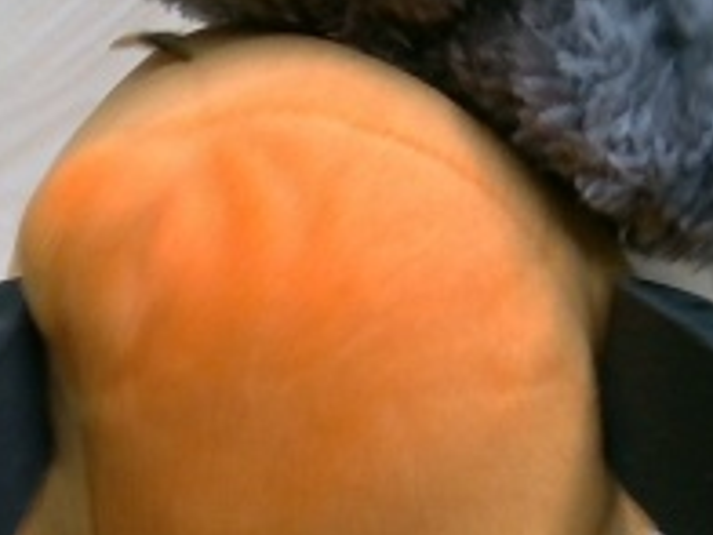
How far does the surface at x=423, y=380 lie from the point of view of this shot? I need it in inches.
3.3 inches

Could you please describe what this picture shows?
A blurry close-up shows a large, smooth orange object with a rounded top between two dark shapes at the left and right edges, with a fluffy grey-brown item at the upper right and a pale surface behind.

Quick one: the surface at x=361, y=405 nearer the lens than the surface at x=696, y=238?
yes

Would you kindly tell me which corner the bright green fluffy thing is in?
The fluffy thing is in the upper right corner, but it is greyish with some brown rather than bright green.

What distance is the surface at x=576, y=478 from the camera at? I need it in inches.
3.7 inches

What depth does the camera see the orange plush form located at x=321, y=420 at? I need it in inches.
3.2 inches

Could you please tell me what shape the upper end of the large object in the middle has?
Its upper end is rounded, like a smooth dome.

